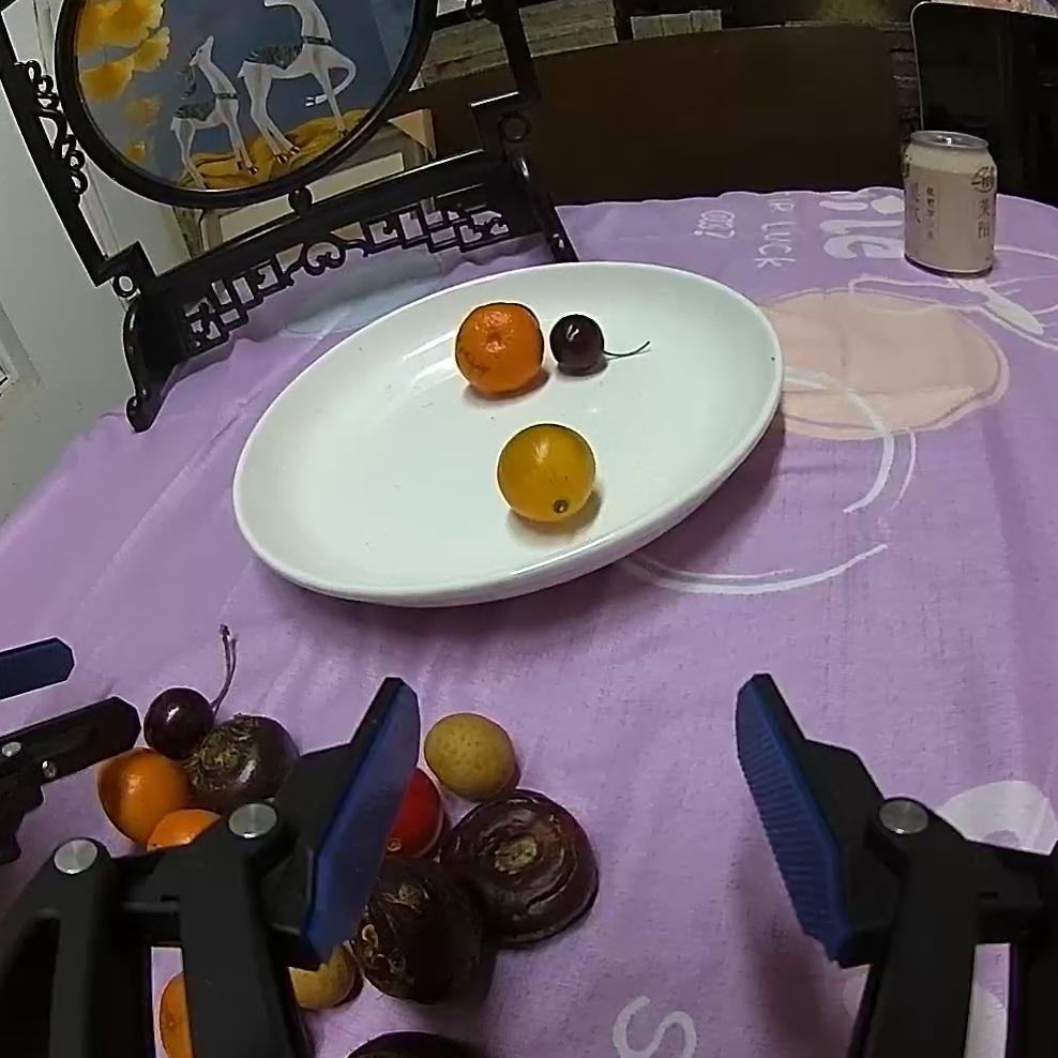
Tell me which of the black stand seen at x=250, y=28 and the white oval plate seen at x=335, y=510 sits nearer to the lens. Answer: Going with the white oval plate.
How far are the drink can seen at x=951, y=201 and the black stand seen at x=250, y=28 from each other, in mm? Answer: approx 503 mm
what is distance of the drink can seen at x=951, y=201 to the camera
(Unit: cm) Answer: The camera is 32.9 cm from the drink can seen at x=951, y=201.
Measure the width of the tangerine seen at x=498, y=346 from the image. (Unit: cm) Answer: 4.5 cm, roughly.
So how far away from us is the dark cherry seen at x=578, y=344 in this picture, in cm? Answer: It's about 31.8 cm away.
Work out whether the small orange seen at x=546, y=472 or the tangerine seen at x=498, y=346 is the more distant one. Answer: The tangerine is more distant.
